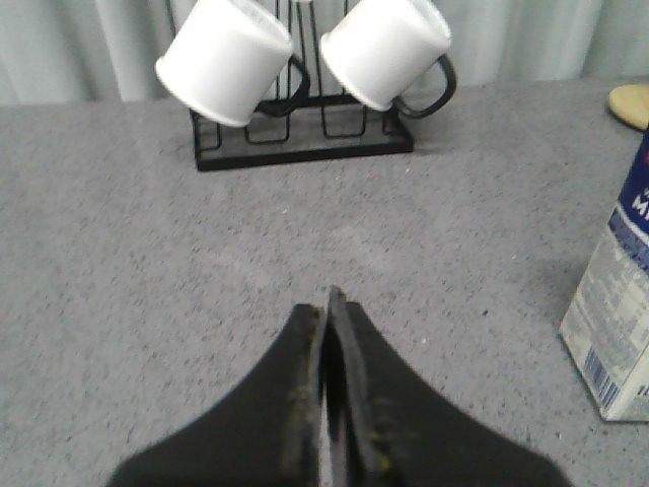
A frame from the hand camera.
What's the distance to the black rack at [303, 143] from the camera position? The black rack at [303, 143] is at a depth of 52.8 centimeters.
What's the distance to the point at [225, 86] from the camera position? The point at [225, 86] is at a depth of 40.9 centimeters.
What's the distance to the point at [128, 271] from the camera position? The point at [128, 271] is at a depth of 37.7 centimeters.
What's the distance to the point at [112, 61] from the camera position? The point at [112, 61] is at a depth of 58.9 centimeters.
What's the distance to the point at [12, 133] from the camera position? The point at [12, 133] is at a depth of 54.4 centimeters.
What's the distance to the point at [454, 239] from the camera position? The point at [454, 239] is at a depth of 41.1 centimeters.
